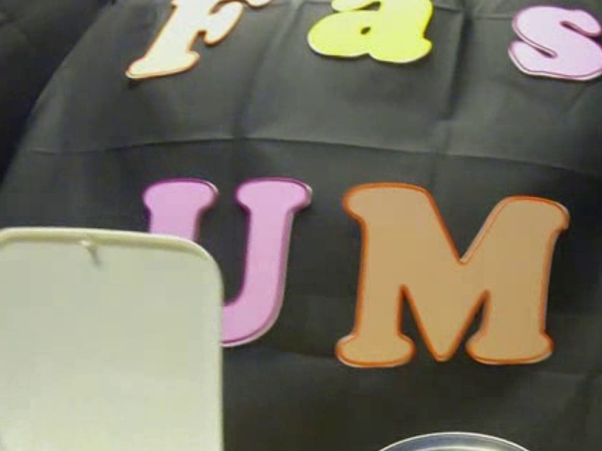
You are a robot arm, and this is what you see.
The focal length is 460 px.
What distance is the surface at (304, 339) from the camera at? Roughly is fine.
Its depth is about 64 centimeters.
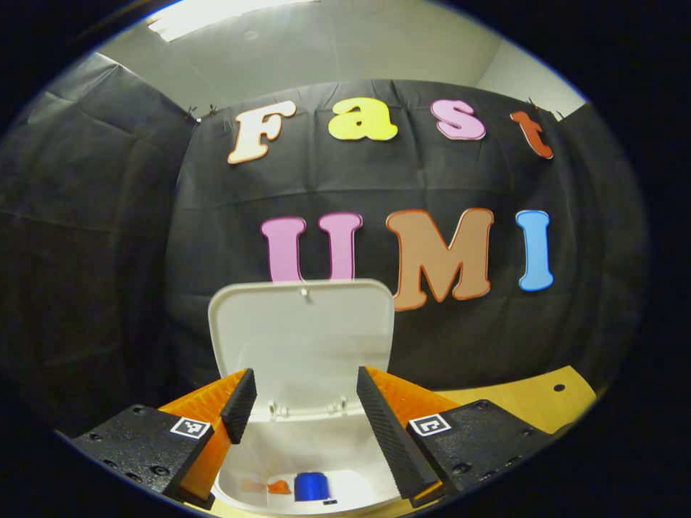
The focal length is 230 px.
What distance is the surface at (133, 260) from the camera at? Roughly is fine.
Its depth is about 47 centimeters.
